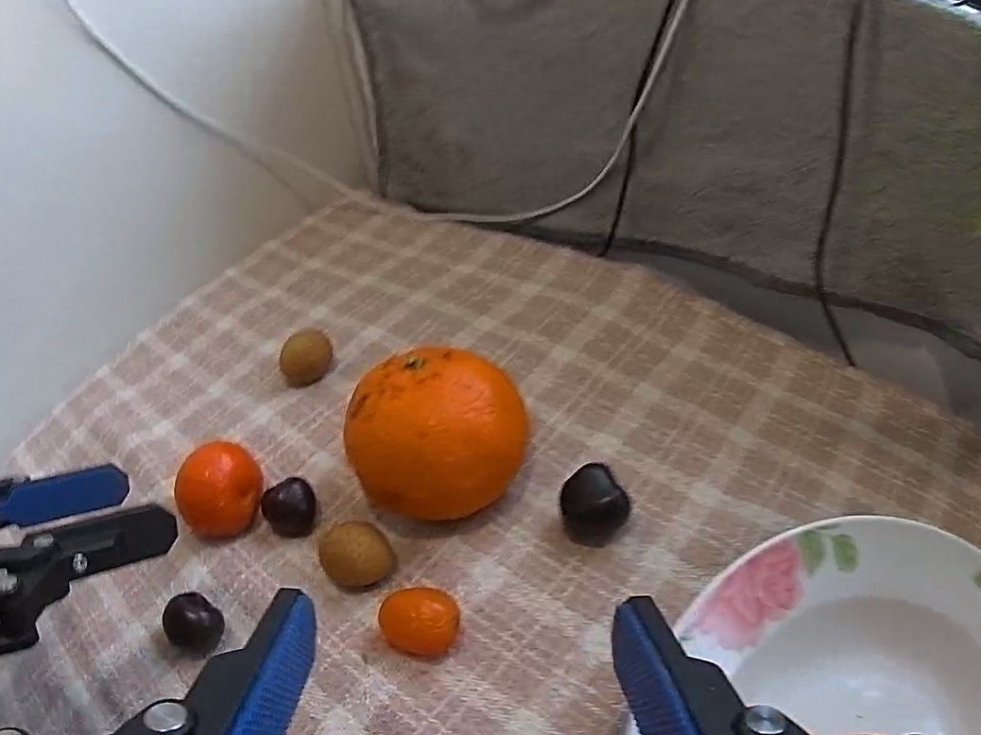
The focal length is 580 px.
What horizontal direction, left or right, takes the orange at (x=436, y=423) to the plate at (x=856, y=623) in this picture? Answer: Right
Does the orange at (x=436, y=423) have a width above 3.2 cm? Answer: Yes
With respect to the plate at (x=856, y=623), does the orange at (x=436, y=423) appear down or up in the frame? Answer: Up
